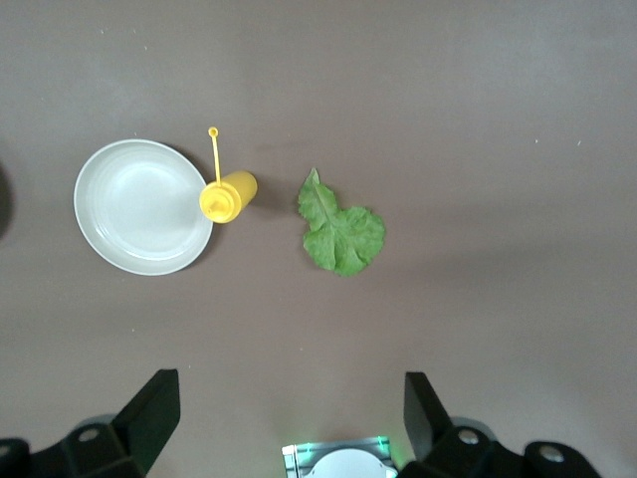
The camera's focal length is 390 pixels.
| lettuce leaf (x, y) | (339, 232) |
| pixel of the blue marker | no blue marker in this image |
| pixel of the bottle | (226, 195) |
